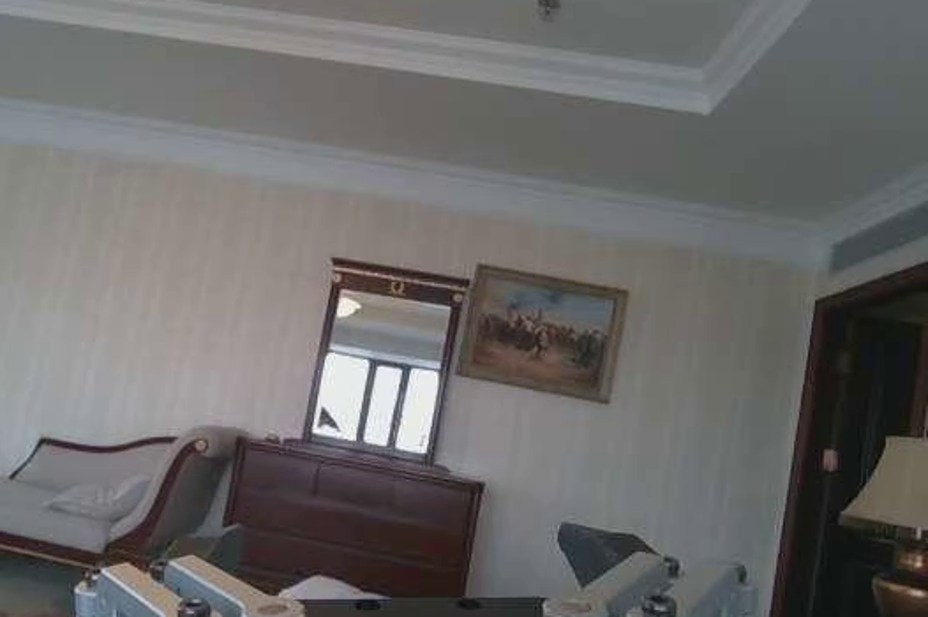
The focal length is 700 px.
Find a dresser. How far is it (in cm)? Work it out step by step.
Position in the image: (355, 520)
Endpoints: (226, 502), (471, 546)
Size in the image = sqrt((471 - 226)^2 + (546 - 502)^2) = 249 px
True size: about 114.0 cm
Depth = focal length * true size / size in the image = 700 * 114.0 / 249 = 320.5 cm
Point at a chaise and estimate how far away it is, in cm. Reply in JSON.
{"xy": [11, 494], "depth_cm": 325.9}
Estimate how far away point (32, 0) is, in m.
2.899
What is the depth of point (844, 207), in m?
3.333
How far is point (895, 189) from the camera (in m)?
3.010
